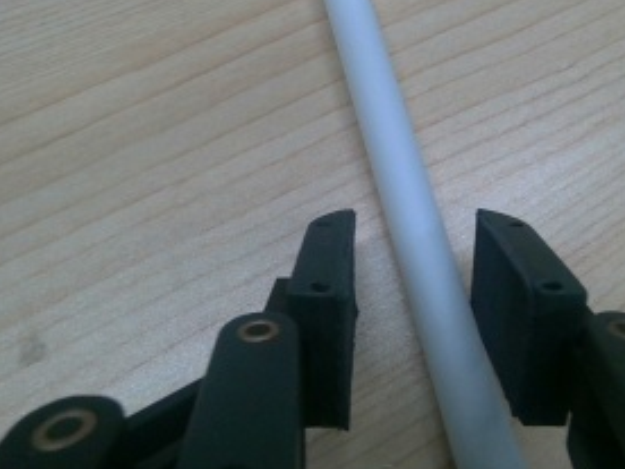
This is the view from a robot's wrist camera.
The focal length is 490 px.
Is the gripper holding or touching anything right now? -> The gripper doesn't appear to be holding anything; its open fingers are on either side of a pale rod, though the right one may be touching it.
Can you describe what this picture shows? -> A black two-fingered gripper is positioned around a long, pale rod or tube lying on a light wood-grain surface.
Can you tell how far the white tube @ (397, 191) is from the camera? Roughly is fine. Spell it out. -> ten centimetres
